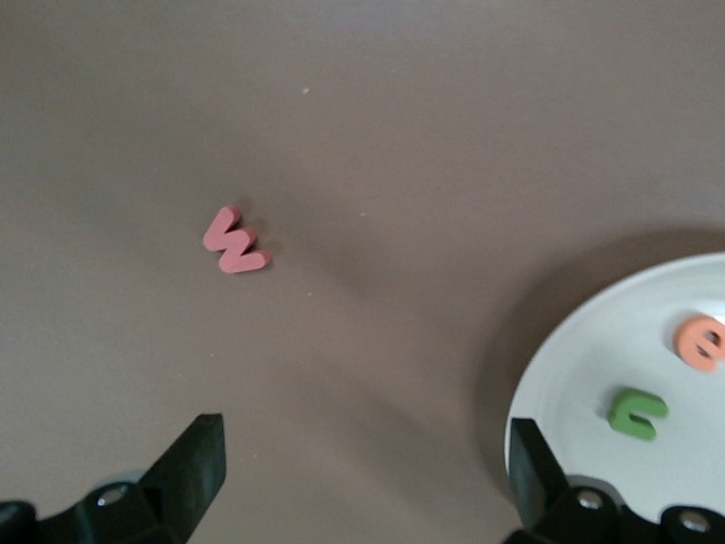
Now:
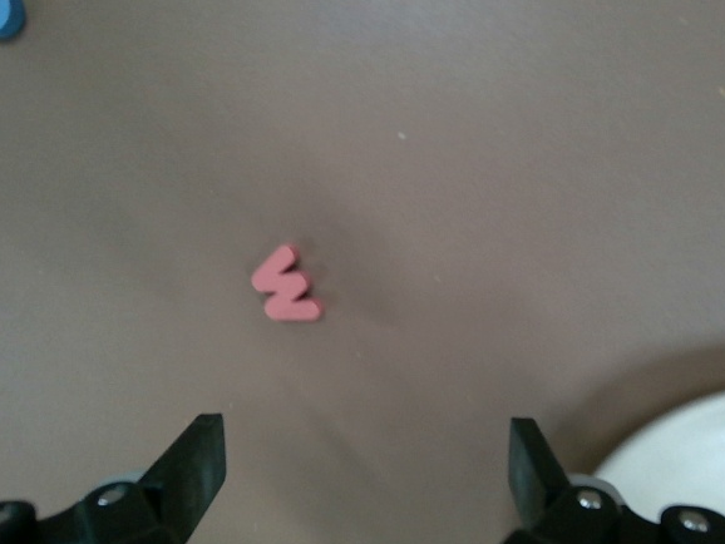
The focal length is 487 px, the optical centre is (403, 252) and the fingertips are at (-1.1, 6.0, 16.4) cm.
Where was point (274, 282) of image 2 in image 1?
[224, 240]
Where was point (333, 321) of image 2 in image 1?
[281, 267]
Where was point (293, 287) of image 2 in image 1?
[242, 242]
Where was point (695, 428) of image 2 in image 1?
[615, 310]
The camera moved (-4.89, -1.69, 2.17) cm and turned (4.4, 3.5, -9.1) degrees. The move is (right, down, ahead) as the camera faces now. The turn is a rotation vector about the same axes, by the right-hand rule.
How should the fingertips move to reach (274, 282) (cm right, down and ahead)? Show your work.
Same point in image 1: (224, 240)
Lens distortion: small
Without the rotation = (224, 240) rotated by (-4.4, -3.5, 9.1) degrees = (191, 246)
Parallax in x = 191 - 274 = -83 px
Pixels from centre = 191 - 403 = -212 px
Depth = (focal length · move right - pixels from centre · move ahead) / parallax = (487 · (-4.89) - (-212) · 2.17) / (-83) = (-2381.43 - (-460.04)) / (-83) = -1921.39 / (-83) = 23.1 cm
Right of the camera = (x - centre x) · depth / focal length = (274 - 403) · 23.1 / 487 = -6.1 cm
Down from the camera = (y - centre y) · depth / focal length = (282 - 252) · 23.1 / 487 = 1.4 cm
From the fingertips = (right, down, depth) - fingertips = (-6.1, 1.4, 23.1) - (-1.1, 6.0, 16.4) = (-5.0, -4.6, 6.7) cm
Is that point where the fingertips would close? no
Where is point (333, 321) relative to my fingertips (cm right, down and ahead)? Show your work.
Same point in image 1: (281, 267)
Lens distortion: small
Without the rotation = (281, 267) rotated by (-4.4, -3.5, 9.1) degrees = (245, 283)
Parallax in x = 245 - 333 = -88 px
Pixels from centre = 245 - 403 = -158 px
Depth = (focal length · move right - pixels from centre · move ahead) / parallax = (487 · (-4.89) - (-158) · 2.17) / (-88) = (-2381.43 - (-342.86)) / (-88) = -2038.57 / (-88) = 23.2 cm
Right of the camera = (x - centre x) · depth / focal length = (333 - 403) · 23.2 / 487 = -3.3 cm
Down from the camera = (y - centre y) · depth / focal length = (321 - 252) · 23.2 / 487 = 3.3 cm
From the fingertips = (right, down, depth) - fingertips = (-3.3, 3.3, 23.2) - (-1.1, 6.0, 16.4) = (-2.2, -2.7, 6.8) cm
Is that point where the fingertips would close? no
